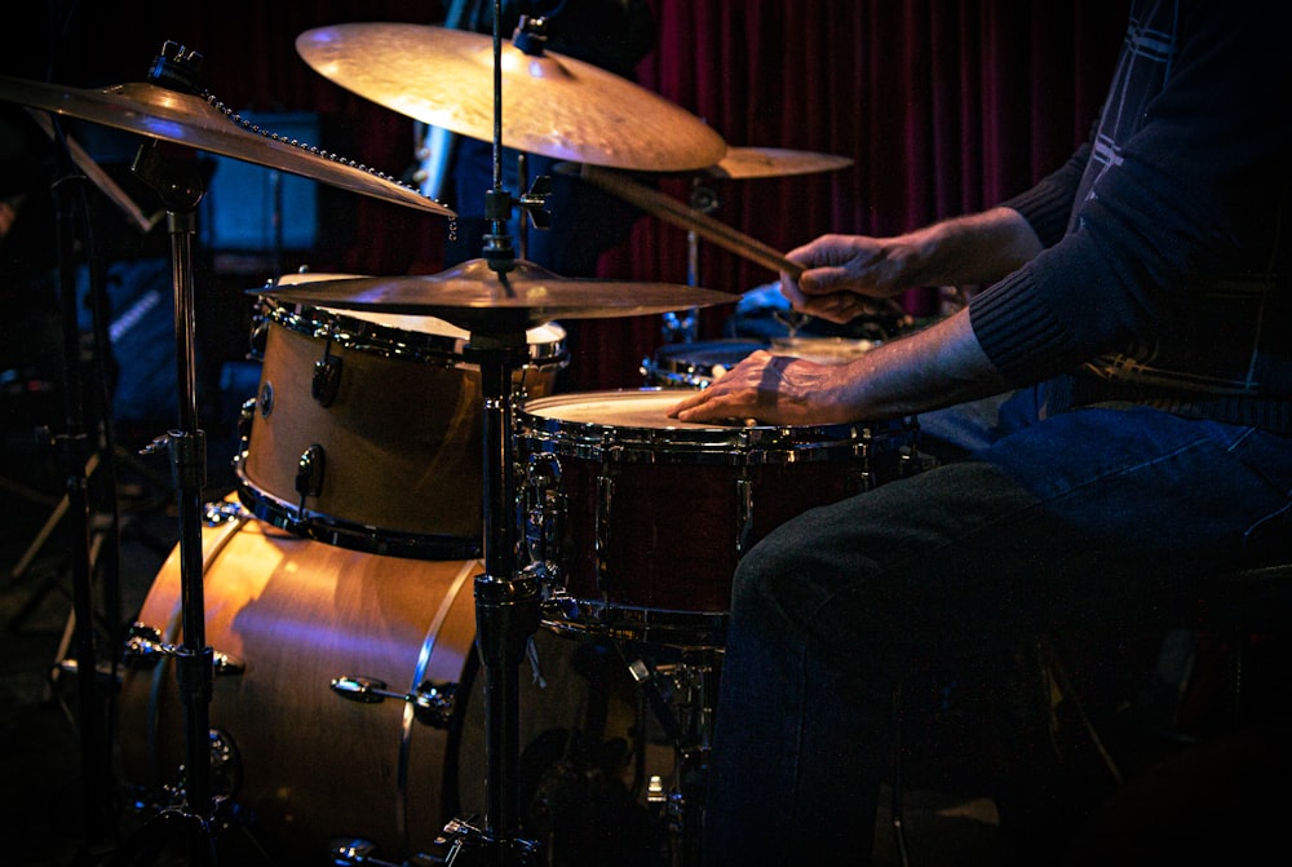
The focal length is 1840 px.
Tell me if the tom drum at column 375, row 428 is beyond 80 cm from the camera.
yep
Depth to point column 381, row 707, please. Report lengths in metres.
1.877 m
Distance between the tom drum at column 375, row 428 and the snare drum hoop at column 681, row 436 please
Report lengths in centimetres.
37.7 cm
